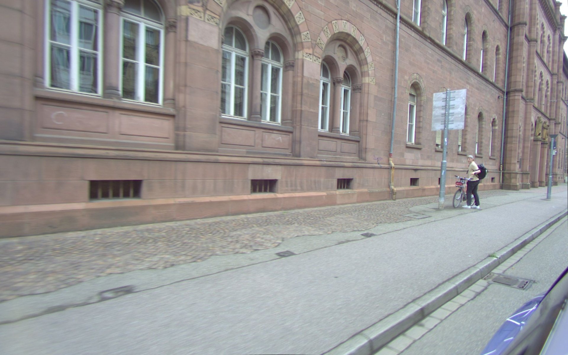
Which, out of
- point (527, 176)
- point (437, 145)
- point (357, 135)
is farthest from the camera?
point (527, 176)

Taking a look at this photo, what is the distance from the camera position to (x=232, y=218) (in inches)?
263

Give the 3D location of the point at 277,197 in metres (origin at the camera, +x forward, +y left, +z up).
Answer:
(7.95, 0.07, -0.61)

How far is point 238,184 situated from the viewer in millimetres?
7235

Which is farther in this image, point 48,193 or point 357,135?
point 357,135

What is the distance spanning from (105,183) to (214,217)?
2.27 m

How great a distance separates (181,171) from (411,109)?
39.5ft

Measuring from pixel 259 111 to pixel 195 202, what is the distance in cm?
305

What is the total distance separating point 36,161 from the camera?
4738 mm

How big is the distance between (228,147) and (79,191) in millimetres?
3309

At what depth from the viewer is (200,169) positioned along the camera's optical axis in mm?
6560

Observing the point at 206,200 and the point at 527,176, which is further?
the point at 527,176

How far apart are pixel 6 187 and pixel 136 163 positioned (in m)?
1.88

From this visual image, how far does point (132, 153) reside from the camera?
5.64 meters

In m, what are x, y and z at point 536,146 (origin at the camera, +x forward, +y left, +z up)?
(27.71, -24.15, 2.47)

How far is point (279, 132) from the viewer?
844cm

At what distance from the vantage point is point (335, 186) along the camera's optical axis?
9.66 metres

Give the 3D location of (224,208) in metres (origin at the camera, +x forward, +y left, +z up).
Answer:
(6.89, 1.31, -0.77)

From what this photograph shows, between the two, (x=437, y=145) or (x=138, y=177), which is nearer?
(x=138, y=177)

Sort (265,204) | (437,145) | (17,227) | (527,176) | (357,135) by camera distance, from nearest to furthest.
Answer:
(17,227)
(265,204)
(357,135)
(437,145)
(527,176)

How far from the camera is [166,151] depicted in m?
6.13

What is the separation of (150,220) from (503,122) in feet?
86.0

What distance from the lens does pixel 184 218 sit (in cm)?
627
